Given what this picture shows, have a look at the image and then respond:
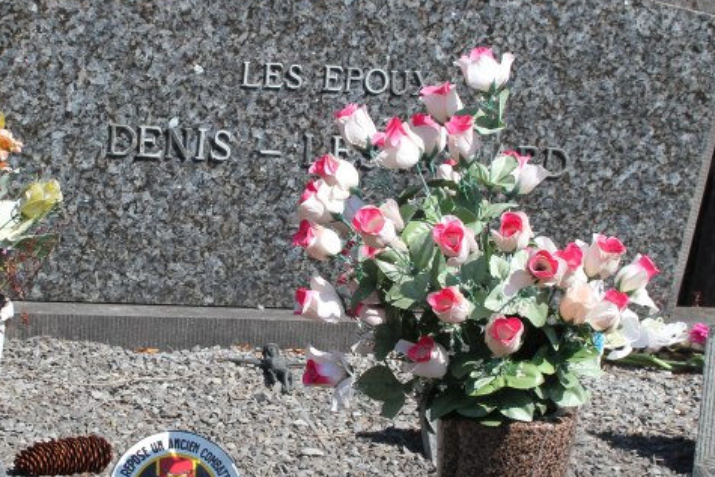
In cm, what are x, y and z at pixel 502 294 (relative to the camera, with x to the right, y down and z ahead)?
(26, 10, 285)

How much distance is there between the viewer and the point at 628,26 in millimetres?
5019

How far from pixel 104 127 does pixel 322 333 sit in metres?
0.92

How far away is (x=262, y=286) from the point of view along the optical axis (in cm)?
492

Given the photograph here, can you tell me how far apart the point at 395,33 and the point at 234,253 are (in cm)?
85

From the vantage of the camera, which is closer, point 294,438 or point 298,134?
point 294,438

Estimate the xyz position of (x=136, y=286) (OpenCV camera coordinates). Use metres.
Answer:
(-0.69, 0.15, 4.84)

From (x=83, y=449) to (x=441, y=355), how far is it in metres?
1.11

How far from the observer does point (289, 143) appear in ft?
16.0

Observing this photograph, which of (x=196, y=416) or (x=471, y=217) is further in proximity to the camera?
(x=196, y=416)

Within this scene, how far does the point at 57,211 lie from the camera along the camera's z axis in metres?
4.73

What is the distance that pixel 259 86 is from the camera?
15.8 feet

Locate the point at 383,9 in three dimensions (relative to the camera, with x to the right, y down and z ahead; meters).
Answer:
(0.08, -0.71, 4.85)

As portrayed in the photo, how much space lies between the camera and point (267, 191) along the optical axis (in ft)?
16.0

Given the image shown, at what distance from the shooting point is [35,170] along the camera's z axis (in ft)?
15.4

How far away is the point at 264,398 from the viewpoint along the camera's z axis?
431 cm

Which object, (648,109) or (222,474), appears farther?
(648,109)

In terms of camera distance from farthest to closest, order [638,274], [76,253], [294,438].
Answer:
1. [76,253]
2. [294,438]
3. [638,274]

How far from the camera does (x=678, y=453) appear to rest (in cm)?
420

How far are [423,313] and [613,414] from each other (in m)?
1.68

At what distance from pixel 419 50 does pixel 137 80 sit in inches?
34.8

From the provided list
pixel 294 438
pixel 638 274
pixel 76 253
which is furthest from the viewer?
pixel 76 253

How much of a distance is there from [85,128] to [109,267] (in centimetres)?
44
